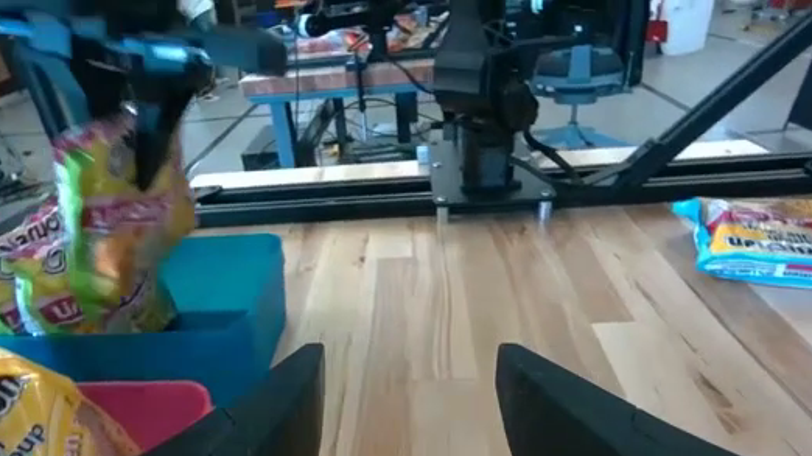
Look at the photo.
- how far in front of the tool tip is the teal bin seen at (221, 271), along the approach
Report lengths in cm. A rough figure will do.
- I'd say 29 cm.
- Left/right offset of the teal bin seen at (221, 271) with respect to the end effector (cm)? A rough figure will do.
- Roughly 13 cm to the left for the teal bin seen at (221, 271).
- Give the distance from the end effector fingertips to the Maruchan beef packet seen at (789, 243). Report lengths in cm. A rough figure will do.
- roughly 42 cm
